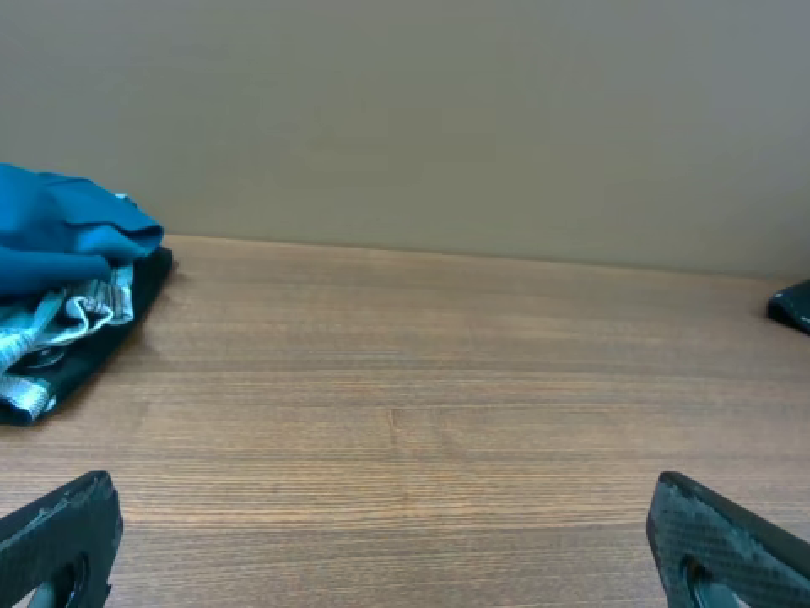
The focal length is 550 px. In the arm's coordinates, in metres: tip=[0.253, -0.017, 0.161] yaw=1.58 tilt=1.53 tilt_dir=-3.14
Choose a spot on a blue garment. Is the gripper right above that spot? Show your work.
Blue garment: pixel (7, 230)
Going straight down, the gripper lands: below the image
Offset right in the image ≈ -0.236 m
Offset up in the image ≈ 0.259 m
Image right, in the arm's axes = (cos(yaw), sin(yaw)) = (cos(1.58), sin(1.58)) = (-0.009, 1.000)
Image up, in the arm's axes = (-sin(yaw), cos(yaw)) = (-1.000, -0.009)
Move = offset right × image right + offset up × image up = -0.236 × (-0.009, 1.000) + 0.259 × (-1.000, -0.009) = (-0.257, -0.238) m
New position = tip + move = (0.253, -0.017) + (-0.257, -0.238) = (-0.004, -0.255) m
Length of the move = √((-0.257)² + (-0.238)²) = 0.350 m
Lined up (within 0.02 m)? 0.350 ≥ 0.02, so no
